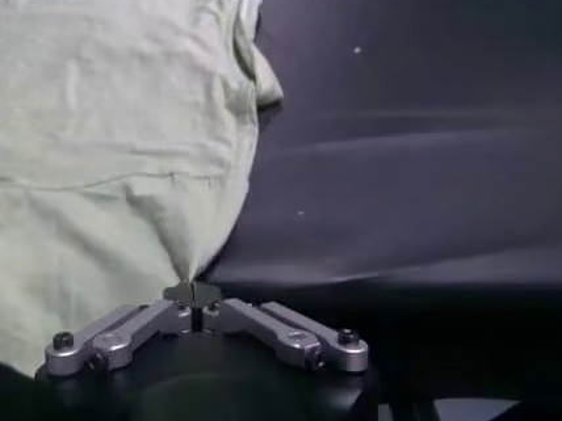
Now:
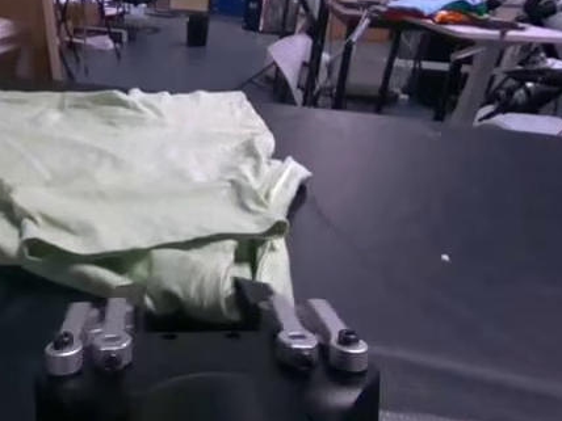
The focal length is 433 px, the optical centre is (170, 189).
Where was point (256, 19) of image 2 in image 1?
out of view
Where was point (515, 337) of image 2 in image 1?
[401, 91]
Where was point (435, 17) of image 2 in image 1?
out of view
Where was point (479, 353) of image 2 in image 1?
[378, 105]
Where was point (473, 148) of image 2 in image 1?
out of view
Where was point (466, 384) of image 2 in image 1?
[369, 123]
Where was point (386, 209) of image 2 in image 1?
[317, 23]
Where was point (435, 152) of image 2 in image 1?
out of view
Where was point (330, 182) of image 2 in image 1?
[272, 10]
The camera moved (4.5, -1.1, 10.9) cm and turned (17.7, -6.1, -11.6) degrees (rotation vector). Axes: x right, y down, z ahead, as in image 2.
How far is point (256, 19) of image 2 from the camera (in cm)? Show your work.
In image 1: out of view, so can't triangulate
Depth ≈ 671.7 cm
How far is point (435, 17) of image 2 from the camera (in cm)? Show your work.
In image 1: out of view, so can't triangulate
Depth ≈ 148.4 cm
